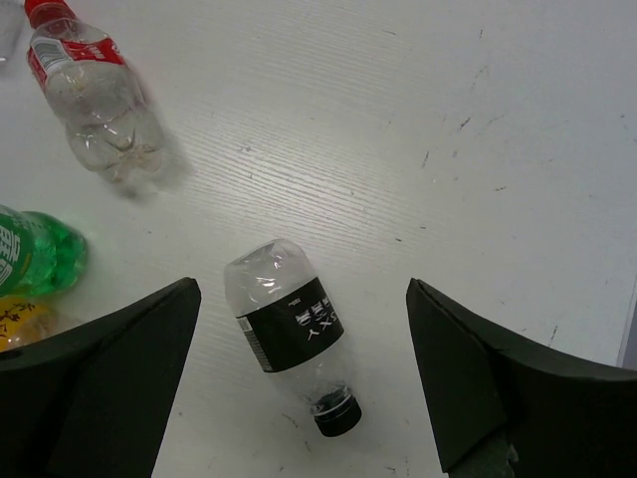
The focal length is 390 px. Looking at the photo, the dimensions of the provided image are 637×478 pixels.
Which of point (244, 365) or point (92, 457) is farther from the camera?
point (244, 365)

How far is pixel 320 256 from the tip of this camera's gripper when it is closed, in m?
0.158

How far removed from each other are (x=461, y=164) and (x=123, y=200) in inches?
10.73

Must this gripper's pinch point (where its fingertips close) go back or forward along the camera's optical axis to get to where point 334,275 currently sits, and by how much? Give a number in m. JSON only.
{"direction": "forward", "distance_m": 0.156}

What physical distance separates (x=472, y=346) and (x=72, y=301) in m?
0.313

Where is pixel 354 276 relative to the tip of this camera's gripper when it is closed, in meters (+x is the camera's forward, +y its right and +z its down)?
(0.156, 0.034, 0.008)

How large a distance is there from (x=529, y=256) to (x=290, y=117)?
22.2 cm

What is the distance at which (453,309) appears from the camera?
113 millimetres

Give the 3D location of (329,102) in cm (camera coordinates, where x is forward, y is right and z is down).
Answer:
(31.8, 0.9, -11.7)

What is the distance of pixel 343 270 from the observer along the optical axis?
306mm

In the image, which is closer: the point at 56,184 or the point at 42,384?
the point at 42,384

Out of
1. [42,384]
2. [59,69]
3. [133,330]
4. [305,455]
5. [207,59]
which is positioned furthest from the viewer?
[207,59]

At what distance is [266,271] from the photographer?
249 millimetres

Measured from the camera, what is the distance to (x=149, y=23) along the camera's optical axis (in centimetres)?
32.2

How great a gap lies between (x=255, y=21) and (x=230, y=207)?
15.9cm

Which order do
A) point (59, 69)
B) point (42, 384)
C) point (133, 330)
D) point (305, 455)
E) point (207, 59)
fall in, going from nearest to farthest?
point (42, 384), point (133, 330), point (59, 69), point (305, 455), point (207, 59)

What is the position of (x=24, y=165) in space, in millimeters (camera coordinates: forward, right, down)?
(311, -238, -64)

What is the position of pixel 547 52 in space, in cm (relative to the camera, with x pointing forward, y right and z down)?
(32.3, 19.2, -16.2)

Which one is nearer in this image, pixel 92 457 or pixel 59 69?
pixel 92 457

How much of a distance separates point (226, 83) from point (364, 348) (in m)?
0.240

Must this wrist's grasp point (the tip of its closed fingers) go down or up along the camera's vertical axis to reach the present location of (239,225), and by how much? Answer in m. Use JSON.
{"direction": "up", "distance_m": 0.032}

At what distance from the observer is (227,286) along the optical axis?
0.870 ft

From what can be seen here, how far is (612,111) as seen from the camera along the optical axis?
1.045 ft

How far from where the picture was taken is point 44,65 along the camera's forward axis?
0.843 feet

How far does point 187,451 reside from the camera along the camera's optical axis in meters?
0.294

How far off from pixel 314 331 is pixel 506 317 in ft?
0.526

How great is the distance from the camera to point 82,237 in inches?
12.04
